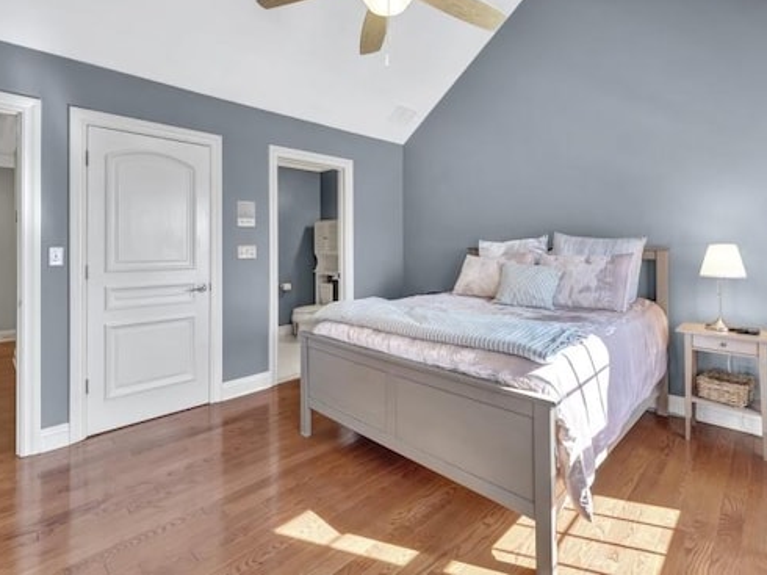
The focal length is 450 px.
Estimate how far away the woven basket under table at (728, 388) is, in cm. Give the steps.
Endpoints: (694, 382), (754, 392)
True size ~ 39.2 cm
Size in pixels = sqrt((754 - 694)**2 + (392 - 382)**2) = 61 px
Distance = focal length * true size / size in pixels = 450 * 39.2 / 61 = 289.2 cm
